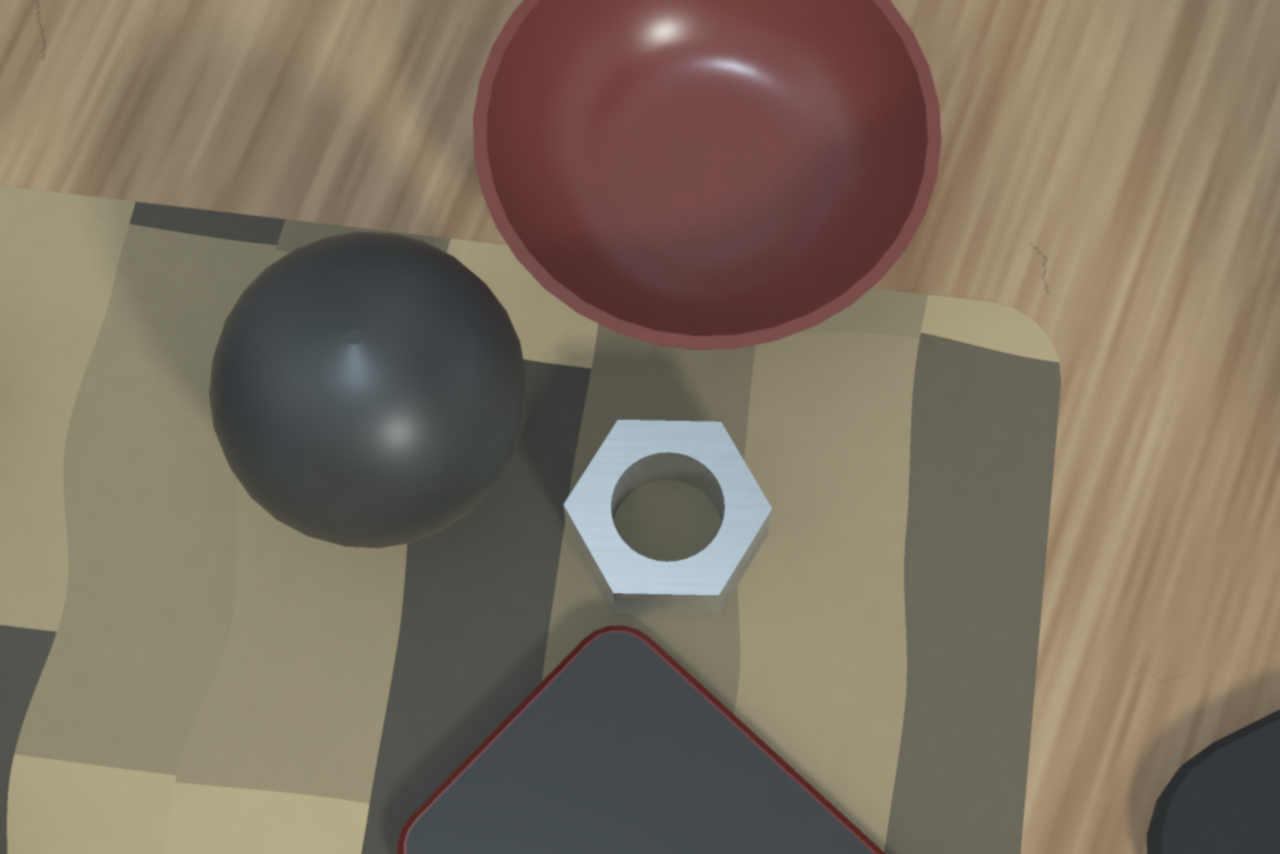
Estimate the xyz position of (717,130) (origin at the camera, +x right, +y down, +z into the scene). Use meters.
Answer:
(0.018, -0.068, 0.654)

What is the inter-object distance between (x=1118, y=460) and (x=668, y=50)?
0.14 meters

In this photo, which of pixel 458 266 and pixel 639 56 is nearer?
pixel 458 266

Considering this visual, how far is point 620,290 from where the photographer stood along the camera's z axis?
0.64 meters

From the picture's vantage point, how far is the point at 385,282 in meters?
0.58

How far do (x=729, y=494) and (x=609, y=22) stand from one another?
0.383ft

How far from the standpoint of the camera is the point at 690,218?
2.124 ft

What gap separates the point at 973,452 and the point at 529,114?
12.5 centimetres

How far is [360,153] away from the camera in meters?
0.66

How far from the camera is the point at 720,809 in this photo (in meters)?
0.60

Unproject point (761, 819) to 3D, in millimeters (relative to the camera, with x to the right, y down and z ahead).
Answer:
(26, 82, 601)

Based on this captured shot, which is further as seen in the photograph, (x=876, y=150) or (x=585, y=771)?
(x=876, y=150)

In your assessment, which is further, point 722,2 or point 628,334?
point 722,2

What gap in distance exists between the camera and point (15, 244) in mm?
650

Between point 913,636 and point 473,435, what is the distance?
0.362ft

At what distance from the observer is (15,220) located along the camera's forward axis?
65.2 cm

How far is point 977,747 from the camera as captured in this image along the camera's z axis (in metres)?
0.61
